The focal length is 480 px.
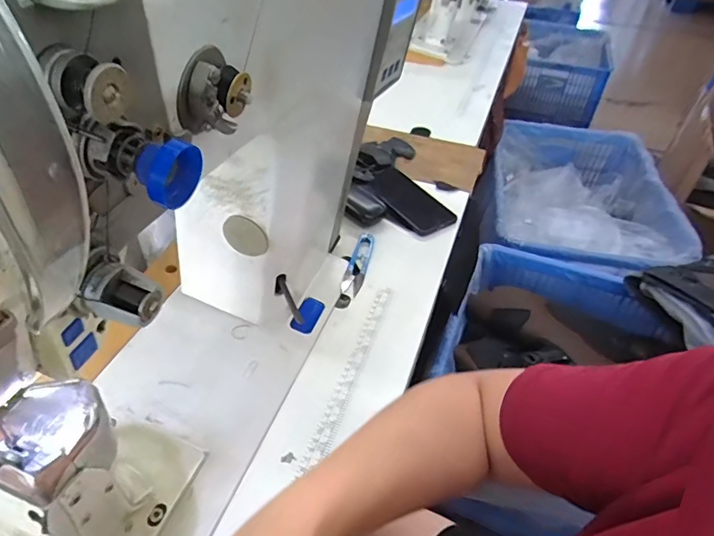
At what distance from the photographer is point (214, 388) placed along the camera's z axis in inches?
19.36

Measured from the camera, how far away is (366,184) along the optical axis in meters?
0.76

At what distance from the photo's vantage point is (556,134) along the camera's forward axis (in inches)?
59.17

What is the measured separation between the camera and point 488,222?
3.539 feet

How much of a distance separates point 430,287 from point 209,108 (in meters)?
0.46

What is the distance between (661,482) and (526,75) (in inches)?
89.05

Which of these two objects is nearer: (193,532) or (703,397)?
(703,397)

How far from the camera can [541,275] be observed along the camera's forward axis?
977mm

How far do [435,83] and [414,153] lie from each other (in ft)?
1.51

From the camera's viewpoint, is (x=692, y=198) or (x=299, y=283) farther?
(x=692, y=198)

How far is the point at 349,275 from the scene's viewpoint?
0.63 metres

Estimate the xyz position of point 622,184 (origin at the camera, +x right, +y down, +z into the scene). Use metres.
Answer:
(0.779, -0.244, 1.403)

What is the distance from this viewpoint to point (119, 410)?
0.45 metres

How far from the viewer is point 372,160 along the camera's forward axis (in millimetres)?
822

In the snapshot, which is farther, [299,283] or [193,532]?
[299,283]

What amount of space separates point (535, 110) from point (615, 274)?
1.54 metres

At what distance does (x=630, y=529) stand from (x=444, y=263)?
0.44m

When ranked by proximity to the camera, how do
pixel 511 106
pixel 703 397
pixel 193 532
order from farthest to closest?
pixel 511 106 > pixel 193 532 > pixel 703 397

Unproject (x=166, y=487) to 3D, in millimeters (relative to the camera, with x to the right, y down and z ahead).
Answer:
(-167, 192, 418)

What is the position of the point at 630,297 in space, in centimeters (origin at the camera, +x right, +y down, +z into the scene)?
(52.8, 5.7, 92.4)

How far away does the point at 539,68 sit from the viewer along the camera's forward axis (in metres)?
2.25

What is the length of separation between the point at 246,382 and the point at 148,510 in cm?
14.4

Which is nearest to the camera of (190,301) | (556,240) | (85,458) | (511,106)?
(85,458)
